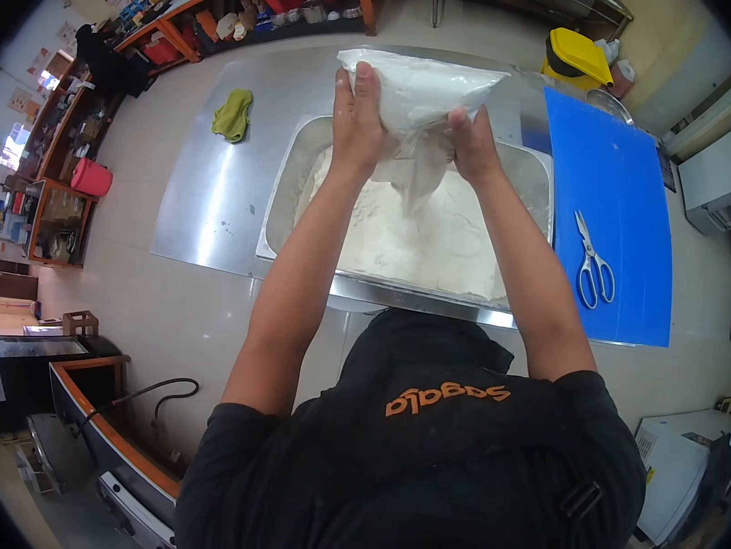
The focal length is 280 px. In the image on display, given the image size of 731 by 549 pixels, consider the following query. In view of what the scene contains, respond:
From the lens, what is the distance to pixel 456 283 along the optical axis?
1.872 ft

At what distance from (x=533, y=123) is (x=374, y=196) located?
1.717 feet

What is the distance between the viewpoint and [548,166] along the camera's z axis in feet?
1.41

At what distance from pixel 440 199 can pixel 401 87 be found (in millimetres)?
403

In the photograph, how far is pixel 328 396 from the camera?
262mm

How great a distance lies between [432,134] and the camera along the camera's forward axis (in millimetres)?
269

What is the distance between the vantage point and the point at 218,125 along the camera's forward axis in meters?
0.69

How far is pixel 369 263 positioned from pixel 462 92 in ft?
1.42

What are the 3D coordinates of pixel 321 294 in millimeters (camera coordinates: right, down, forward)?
(-52, 23, 326)

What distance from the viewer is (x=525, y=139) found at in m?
0.60

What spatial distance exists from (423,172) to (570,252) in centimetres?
36.6

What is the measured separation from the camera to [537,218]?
18.51 inches

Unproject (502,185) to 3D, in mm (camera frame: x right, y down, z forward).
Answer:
(158, -104, 287)

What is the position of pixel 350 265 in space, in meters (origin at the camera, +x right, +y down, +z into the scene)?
(-0.032, -0.020, 0.618)

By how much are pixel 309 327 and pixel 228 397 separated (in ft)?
0.42

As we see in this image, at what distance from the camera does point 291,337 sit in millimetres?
298

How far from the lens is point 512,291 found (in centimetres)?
32.1
